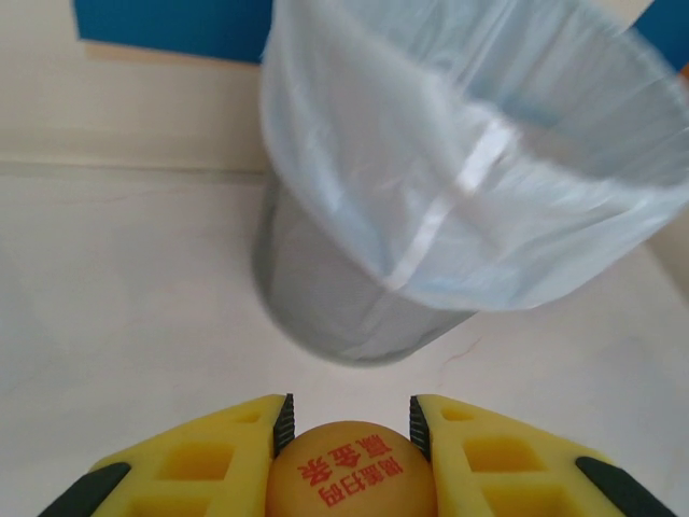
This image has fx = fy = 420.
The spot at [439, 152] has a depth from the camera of 16.2 centimeters.
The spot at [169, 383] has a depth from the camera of 33.7 centimeters.
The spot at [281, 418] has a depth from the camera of 7.8 centimeters.
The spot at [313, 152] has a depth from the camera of 20.4 centimeters.
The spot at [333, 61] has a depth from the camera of 17.1 centimeters.
